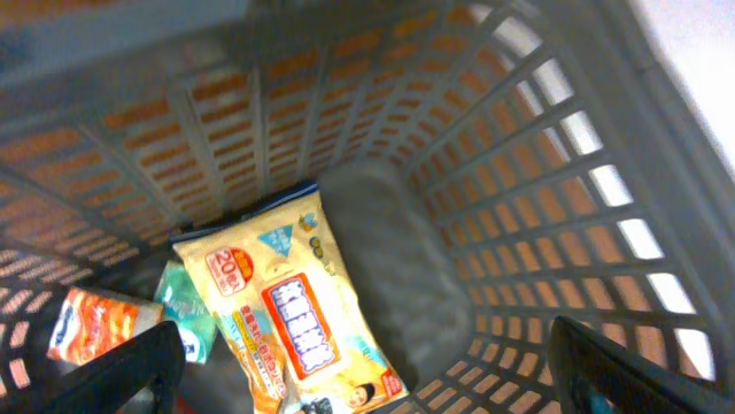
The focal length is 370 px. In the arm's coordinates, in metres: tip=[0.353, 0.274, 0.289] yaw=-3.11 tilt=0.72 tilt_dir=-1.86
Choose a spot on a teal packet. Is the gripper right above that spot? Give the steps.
Teal packet: at (185, 309)
Going straight down, the gripper lands at: (292, 306)
Offset right in the picture ≈ -0.085 m
Offset up in the picture ≈ -0.003 m
Picture right, in the arm's axes = (cos(yaw), sin(yaw)) = (cos(-3.11), sin(-3.11)) = (-1.000, -0.032)
Picture up, in the arm's axes = (-sin(yaw), cos(yaw)) = (0.032, -1.000)
Move = offset right × picture right + offset up × picture up = -0.085 × (-1.000, -0.032) + (-0.003) × (0.032, -1.000) = (0.085, 0.006) m
Goal = tip + move = (0.353, 0.274) + (0.085, 0.006) = (0.438, 0.280) m
Length of the move = √(0.085² + 0.006²) = 0.085 m
Lined up (within 0.02 m)? 0.085 ≥ 0.02, so no
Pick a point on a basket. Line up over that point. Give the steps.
Basket: at (484, 119)
Going straight down, the gripper lands at: (292, 306)
Offset right in the picture ≈ 0.122 m
Offset up in the picture ≈ 0.138 m
Picture right, in the arm's axes = (cos(yaw), sin(yaw)) = (cos(-3.11), sin(-3.11)) = (-1.000, -0.032)
Picture up, in the arm's axes = (-sin(yaw), cos(yaw)) = (0.032, -1.000)
Move = offset right × picture right + offset up × picture up = 0.122 × (-1.000, -0.032) + 0.138 × (0.032, -1.000) = (-0.118, -0.142) m
Goal = tip + move = (0.353, 0.274) + (-0.118, -0.142) = (0.235, 0.132) m
Length of the move = √((-0.118)² + (-0.142)²) = 0.185 m
Already lined up (within 0.02 m)? 0.185 ≥ 0.02, so no
